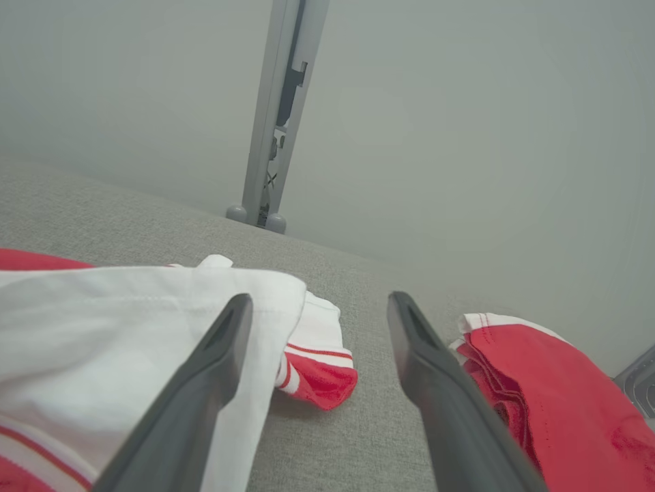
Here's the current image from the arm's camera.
Comparing the spot at pixel <374, 313> with the spot at pixel <431, 240>, the object at greater depth is the spot at pixel <431, 240>.
Taking depth into account, the spot at pixel <465, 221> and the spot at pixel <366, 281> are 0.39 meters apart.
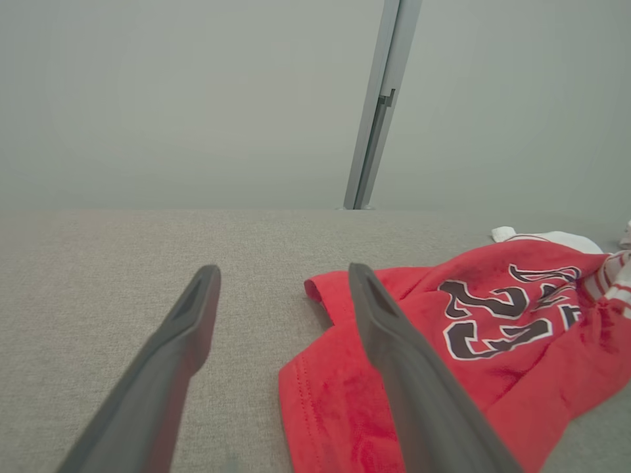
Comparing the spot at pixel <214, 240> with the spot at pixel <160, 92>, the object at greater depth is the spot at pixel <160, 92>.
Taking depth into account, the spot at pixel <568, 175> and the spot at pixel <273, 91> are 0.81 meters apart.
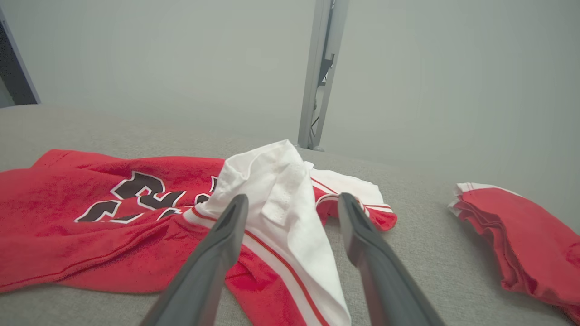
Comparing the spot at pixel <491, 163> with the spot at pixel <175, 144>, the object at greater depth is the spot at pixel <491, 163>.
Taking depth into account, the spot at pixel <175, 144> and the spot at pixel <483, 59> are 0.69 meters apart.
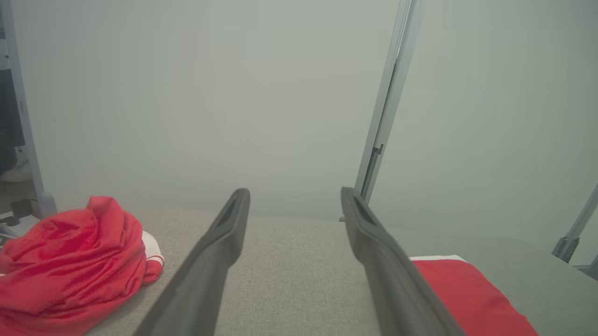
Comparing the spot at pixel <248, 245> with the spot at pixel <275, 24>, the object at greater depth is the spot at pixel <275, 24>.
Taking depth into account, the spot at pixel <248, 245> and the spot at pixel <139, 174> are 0.50 meters apart.
